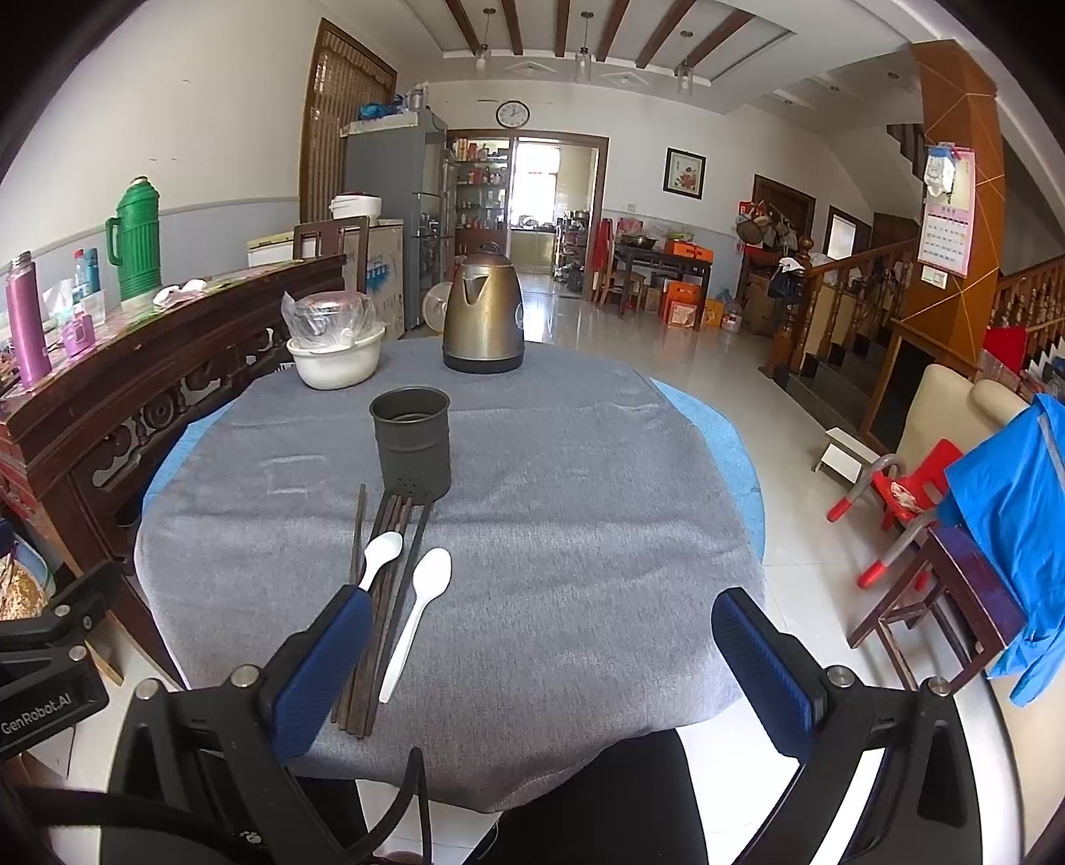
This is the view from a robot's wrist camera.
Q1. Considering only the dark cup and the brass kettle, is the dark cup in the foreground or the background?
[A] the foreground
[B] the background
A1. [A]

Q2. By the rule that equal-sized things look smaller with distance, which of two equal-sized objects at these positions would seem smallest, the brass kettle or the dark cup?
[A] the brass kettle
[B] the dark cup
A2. [A]

